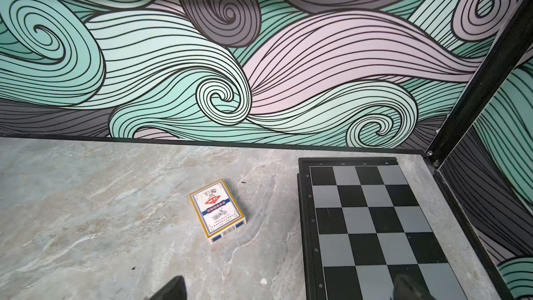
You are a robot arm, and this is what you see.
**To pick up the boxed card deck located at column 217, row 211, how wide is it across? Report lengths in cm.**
5.6

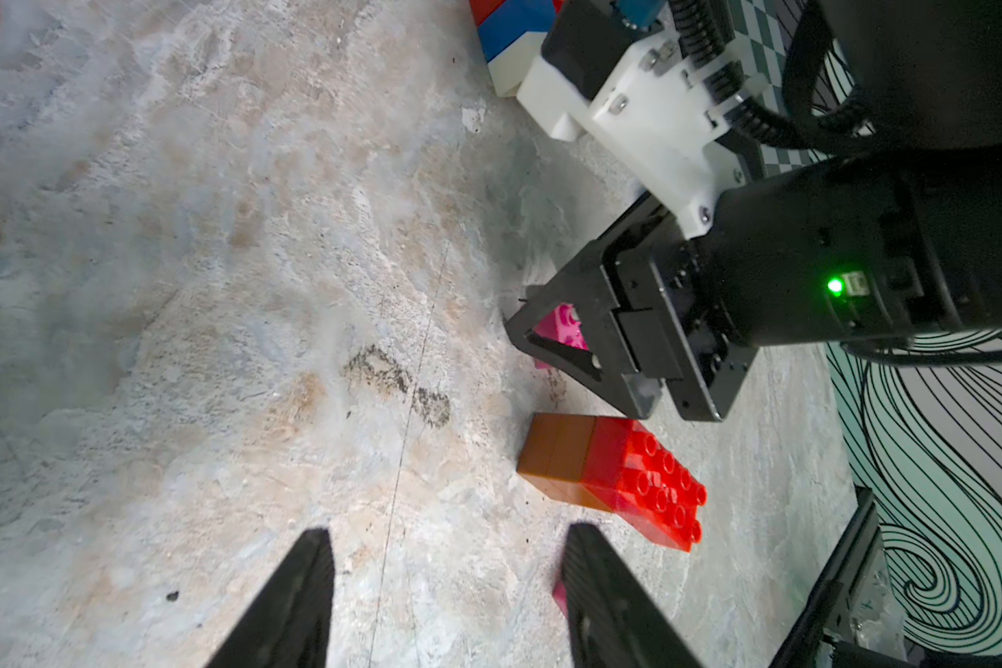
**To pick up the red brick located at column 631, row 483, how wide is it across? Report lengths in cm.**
3.5

